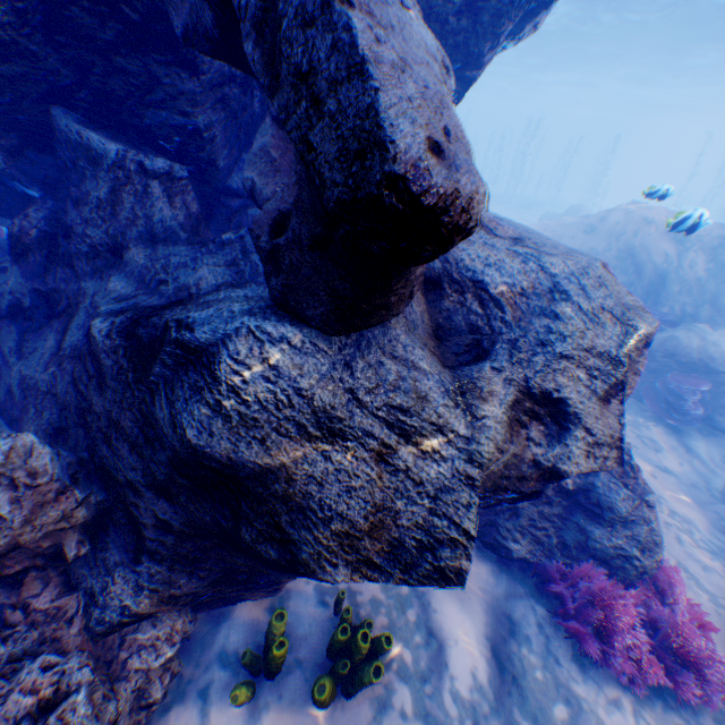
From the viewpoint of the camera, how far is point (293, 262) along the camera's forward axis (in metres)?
1.99

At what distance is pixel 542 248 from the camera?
3840 mm

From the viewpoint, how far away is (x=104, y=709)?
1.95 meters

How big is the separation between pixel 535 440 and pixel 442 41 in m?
5.23

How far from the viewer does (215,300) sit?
2.47 meters

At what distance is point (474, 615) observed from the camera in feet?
12.4

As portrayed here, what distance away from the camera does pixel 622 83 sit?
38969mm

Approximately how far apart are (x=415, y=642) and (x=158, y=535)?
2609 millimetres

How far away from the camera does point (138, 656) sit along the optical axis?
8.05 ft

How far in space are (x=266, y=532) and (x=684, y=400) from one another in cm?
1010

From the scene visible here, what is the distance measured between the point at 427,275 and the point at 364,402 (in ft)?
4.23

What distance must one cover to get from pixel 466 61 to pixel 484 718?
299 inches

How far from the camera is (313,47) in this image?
4.00ft

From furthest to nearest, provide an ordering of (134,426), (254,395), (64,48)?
(64,48) → (134,426) → (254,395)

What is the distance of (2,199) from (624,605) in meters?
7.75

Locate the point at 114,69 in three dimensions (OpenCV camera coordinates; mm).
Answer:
(-2074, -2453, 3037)

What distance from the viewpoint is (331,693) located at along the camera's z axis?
271 centimetres

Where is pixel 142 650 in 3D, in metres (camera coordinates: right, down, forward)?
(-1.50, 1.97, 2.47)

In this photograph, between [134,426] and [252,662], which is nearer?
[134,426]

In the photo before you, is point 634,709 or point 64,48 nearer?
point 64,48

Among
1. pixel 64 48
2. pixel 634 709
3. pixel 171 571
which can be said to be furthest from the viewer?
pixel 634 709

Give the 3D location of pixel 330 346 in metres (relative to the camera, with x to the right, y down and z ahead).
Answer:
(-0.18, -0.09, 2.06)

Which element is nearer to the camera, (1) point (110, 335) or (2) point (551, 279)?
(1) point (110, 335)
